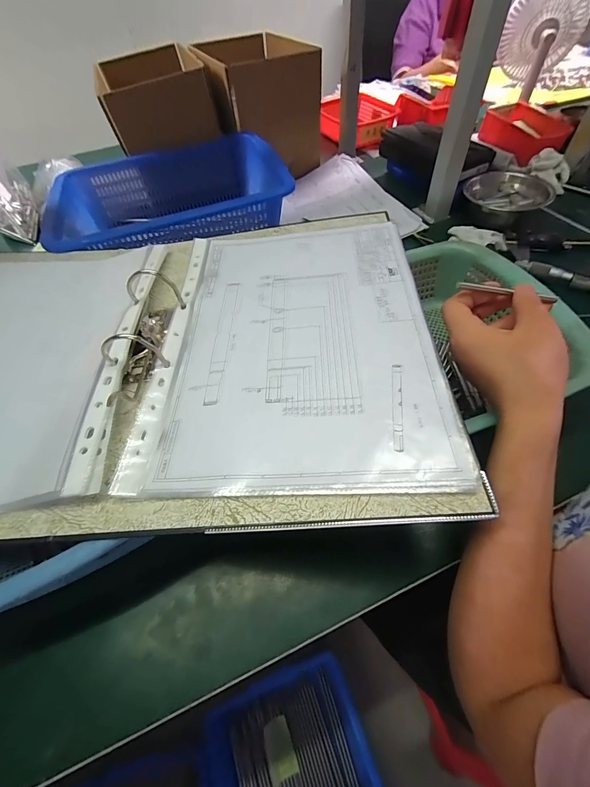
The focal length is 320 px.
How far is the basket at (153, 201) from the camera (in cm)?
52.2
